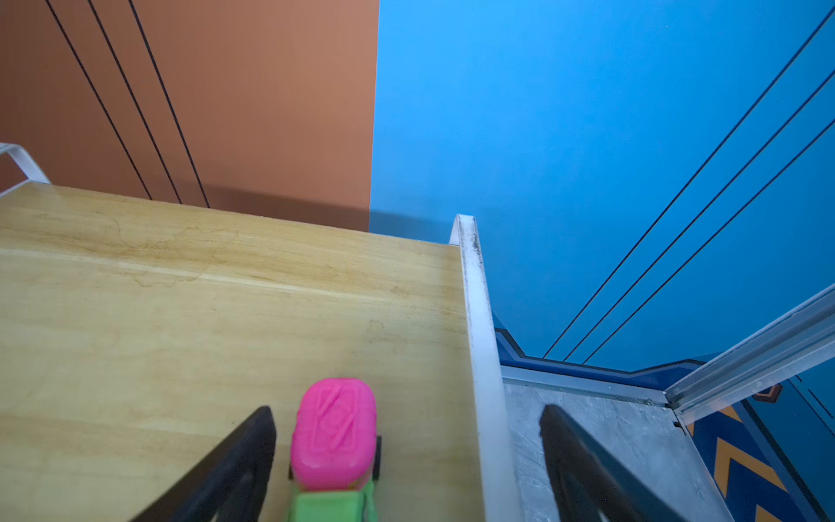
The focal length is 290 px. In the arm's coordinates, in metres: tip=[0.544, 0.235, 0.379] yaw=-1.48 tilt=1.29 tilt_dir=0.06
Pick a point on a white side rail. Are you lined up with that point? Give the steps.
White side rail: at (500, 488)
Spot straight below the gripper: (395, 449)
Error right in the picture ≈ 0.030 m
Error up in the picture ≈ -0.015 m
Picture right, in the arm's axes = (cos(yaw), sin(yaw)) = (cos(-1.48), sin(-1.48)) = (0.091, -0.996)
Picture up, in the arm's axes = (-sin(yaw), cos(yaw)) = (0.996, 0.091)
Move = error right × picture right + error up × picture up = 0.030 × (0.091, -0.996) + (-0.015) × (0.996, 0.091) = (-0.012, -0.031) m
Target = tip + move = (0.544, 0.235) + (-0.012, -0.031) = (0.532, 0.204) m
Length of the move = √((-0.012)² + (-0.031)²) = 0.033 m
Lined up (within 0.02 m)? 0.033 ≥ 0.02, so no
